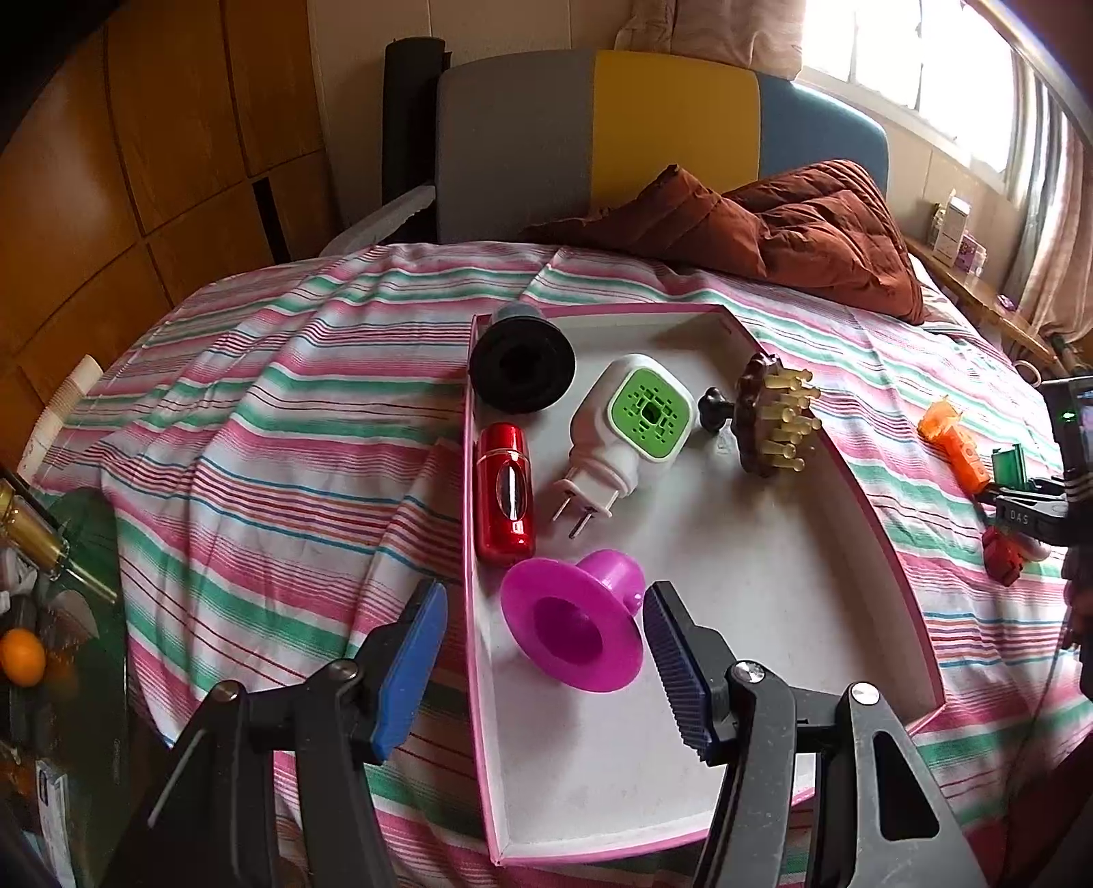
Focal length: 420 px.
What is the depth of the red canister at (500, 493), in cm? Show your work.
True size ≈ 2.5 cm
Endpoints: (474, 495), (531, 492)
Size in the image = √((531 - 474)² + (495 - 492)²) = 57 px
Distance = focal length · true size / size in the image = 420 · 2.5 / 57 = 18.4 cm
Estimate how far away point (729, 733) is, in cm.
6.1
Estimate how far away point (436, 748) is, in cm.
13.3
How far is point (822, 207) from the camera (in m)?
0.410
